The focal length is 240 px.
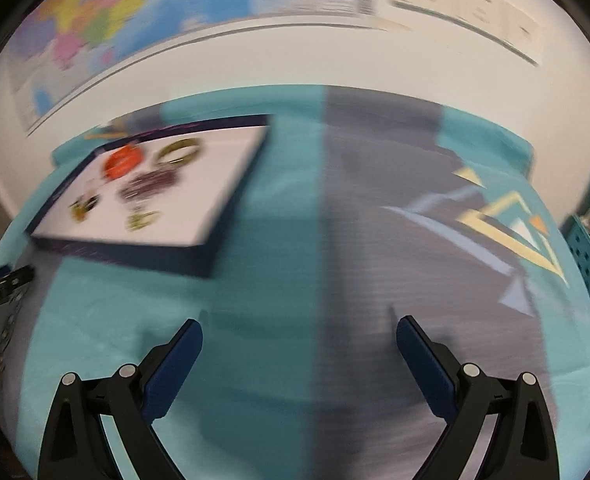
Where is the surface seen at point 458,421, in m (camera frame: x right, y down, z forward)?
(0.043, 0.047, 0.038)

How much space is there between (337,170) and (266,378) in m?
0.17

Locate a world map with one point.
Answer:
(93, 26)

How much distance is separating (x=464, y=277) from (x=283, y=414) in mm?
136

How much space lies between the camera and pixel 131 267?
0.483 feet

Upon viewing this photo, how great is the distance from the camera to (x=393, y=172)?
0.662 feet

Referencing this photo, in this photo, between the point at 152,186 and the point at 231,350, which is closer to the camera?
the point at 231,350

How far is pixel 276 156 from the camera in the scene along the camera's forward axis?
0.743 feet

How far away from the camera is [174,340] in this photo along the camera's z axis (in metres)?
0.08

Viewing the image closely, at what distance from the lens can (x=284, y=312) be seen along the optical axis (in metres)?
0.12

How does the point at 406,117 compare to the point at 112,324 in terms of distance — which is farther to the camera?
the point at 406,117

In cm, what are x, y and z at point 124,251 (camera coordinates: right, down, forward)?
(-11.2, 0.6, 12.9)

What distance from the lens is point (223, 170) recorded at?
0.22 meters

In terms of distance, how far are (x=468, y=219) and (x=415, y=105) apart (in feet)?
0.65

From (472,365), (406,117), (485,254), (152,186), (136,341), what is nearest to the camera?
(472,365)

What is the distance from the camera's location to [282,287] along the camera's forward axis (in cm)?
13.4

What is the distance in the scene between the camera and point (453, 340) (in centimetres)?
10.4

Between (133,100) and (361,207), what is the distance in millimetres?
424
